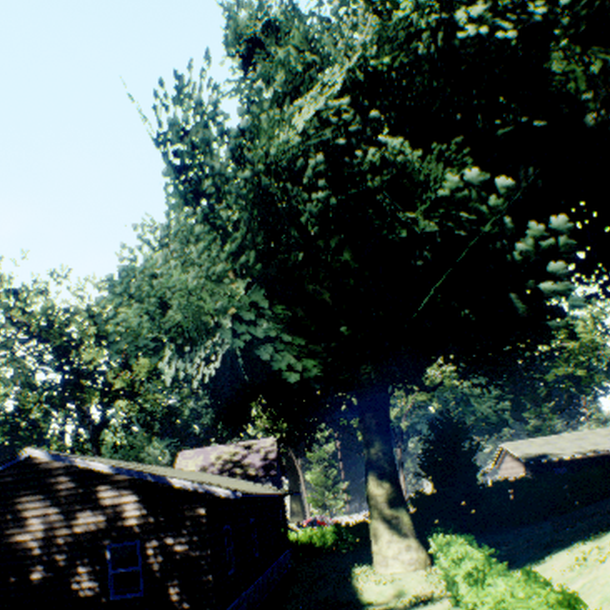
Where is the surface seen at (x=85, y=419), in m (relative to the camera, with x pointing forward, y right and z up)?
(37.28, -15.84, -8.40)

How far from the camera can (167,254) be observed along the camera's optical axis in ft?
78.8

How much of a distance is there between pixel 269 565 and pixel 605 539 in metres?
14.5

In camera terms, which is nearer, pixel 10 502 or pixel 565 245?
pixel 565 245

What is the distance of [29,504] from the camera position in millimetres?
15543

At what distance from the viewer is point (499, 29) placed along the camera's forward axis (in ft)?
49.1

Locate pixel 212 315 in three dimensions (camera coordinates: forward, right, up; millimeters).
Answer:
(21799, -3780, -597)

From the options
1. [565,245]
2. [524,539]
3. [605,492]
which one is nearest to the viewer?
[565,245]

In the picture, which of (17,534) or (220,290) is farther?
(220,290)

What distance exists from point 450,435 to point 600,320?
3708cm

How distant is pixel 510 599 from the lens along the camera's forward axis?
7.85 m

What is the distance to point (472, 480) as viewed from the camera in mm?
36014

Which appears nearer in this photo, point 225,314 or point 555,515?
point 225,314

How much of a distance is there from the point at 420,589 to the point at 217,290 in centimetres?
1453

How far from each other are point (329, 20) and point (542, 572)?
23.7m

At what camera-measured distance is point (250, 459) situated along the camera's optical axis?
5557cm

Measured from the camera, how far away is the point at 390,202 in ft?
51.4

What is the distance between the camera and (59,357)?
4178 cm

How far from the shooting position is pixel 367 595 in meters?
18.9

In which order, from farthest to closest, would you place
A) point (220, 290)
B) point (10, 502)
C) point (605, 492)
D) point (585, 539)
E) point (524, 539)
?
point (605, 492), point (524, 539), point (220, 290), point (585, 539), point (10, 502)

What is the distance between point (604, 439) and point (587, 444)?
203cm

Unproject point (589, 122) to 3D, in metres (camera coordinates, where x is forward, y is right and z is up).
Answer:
(18.93, 9.31, 5.77)

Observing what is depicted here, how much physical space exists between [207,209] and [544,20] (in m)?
13.7
